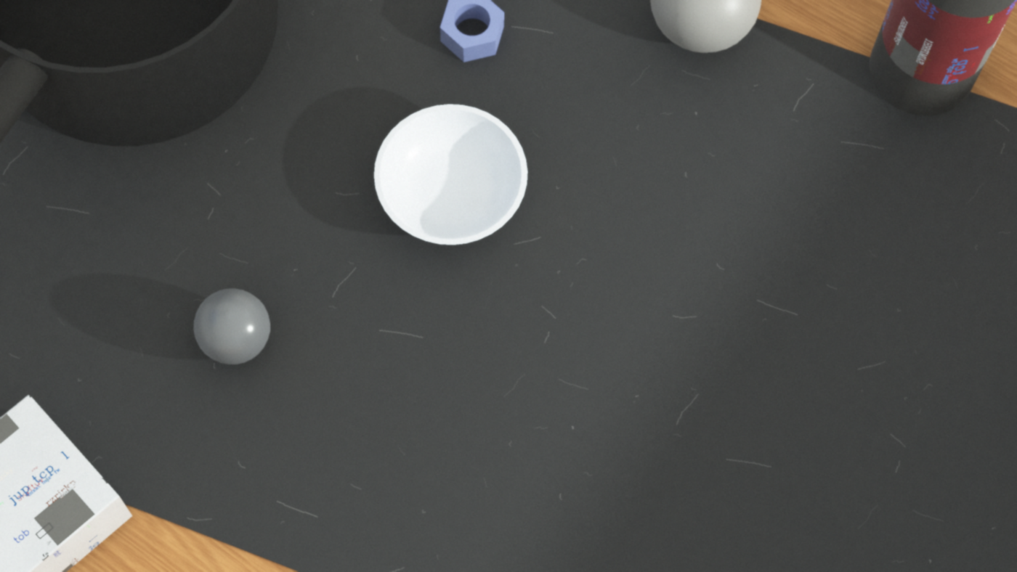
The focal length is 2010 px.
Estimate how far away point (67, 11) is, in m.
1.138
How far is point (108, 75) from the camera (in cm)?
102.6
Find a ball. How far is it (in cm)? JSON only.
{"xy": [232, 326], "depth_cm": 103.5}
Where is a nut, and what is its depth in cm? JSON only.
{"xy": [475, 43], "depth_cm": 111.9}
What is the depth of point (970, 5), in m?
1.006
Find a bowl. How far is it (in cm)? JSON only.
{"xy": [450, 174], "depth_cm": 110.5}
